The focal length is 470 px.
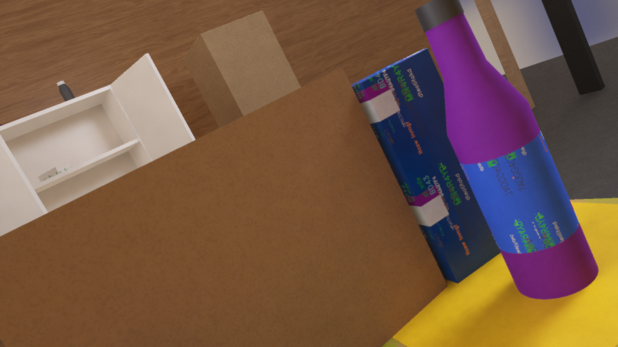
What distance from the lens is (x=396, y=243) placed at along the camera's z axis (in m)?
0.405

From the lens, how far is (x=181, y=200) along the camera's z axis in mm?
323

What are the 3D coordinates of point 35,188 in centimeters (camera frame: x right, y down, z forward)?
(-101.2, 5.5, 173.1)

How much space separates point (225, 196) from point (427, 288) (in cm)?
20.3

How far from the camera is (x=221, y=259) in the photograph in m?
0.332

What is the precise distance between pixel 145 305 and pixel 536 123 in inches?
11.58

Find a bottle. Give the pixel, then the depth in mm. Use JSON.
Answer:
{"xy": [507, 163], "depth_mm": 322}

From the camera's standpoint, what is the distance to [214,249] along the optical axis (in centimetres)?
33.1

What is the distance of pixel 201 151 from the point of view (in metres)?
0.332

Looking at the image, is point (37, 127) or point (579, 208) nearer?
point (579, 208)

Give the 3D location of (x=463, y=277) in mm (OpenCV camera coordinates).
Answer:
(140, 94, 425)

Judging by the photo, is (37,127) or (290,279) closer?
(290,279)

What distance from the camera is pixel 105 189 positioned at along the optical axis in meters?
0.301

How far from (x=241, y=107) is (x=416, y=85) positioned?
2353 mm

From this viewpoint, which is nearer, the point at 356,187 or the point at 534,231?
the point at 534,231

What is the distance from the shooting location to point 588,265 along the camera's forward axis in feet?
1.108

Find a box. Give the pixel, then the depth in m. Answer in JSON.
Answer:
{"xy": [427, 162], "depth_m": 0.414}

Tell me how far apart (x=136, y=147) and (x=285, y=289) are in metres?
1.845

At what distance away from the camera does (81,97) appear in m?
1.855
